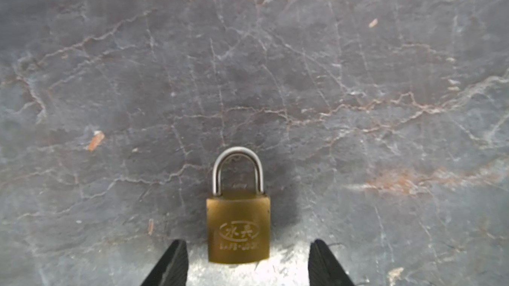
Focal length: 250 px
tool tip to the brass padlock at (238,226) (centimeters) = 1.0
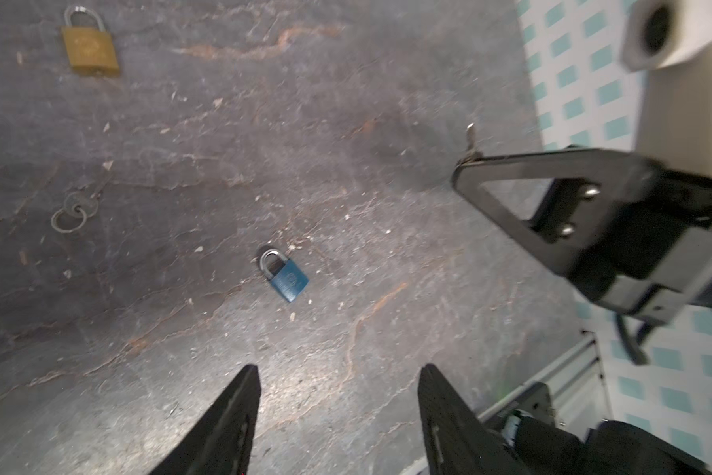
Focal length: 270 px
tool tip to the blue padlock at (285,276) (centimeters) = 12.9
